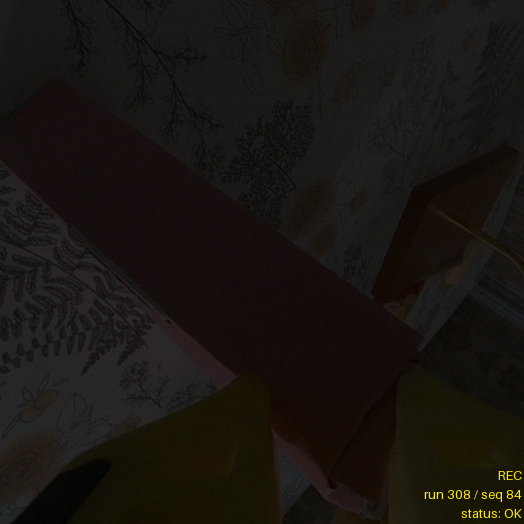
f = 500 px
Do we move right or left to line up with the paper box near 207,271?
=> left
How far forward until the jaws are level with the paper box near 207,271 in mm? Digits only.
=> 21
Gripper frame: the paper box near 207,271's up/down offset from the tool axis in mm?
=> 16 up
